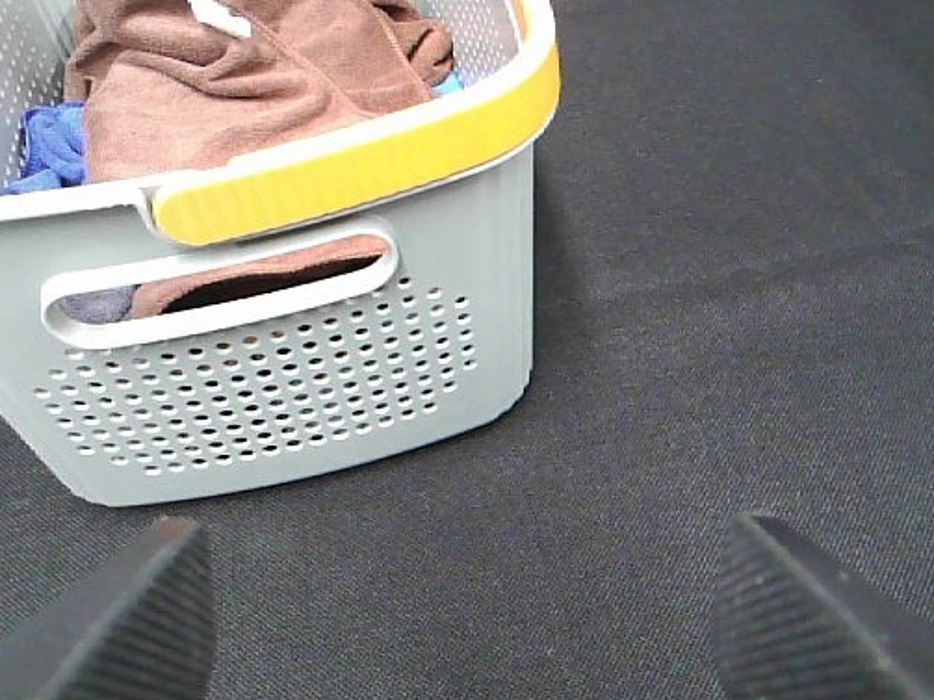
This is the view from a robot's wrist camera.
the grey perforated basket at (279, 401) from gripper fingertips	264 mm.
the towel at (223, 77) from gripper fingertips	419 mm.
the blue cloth at (51, 136) from gripper fingertips	445 mm.
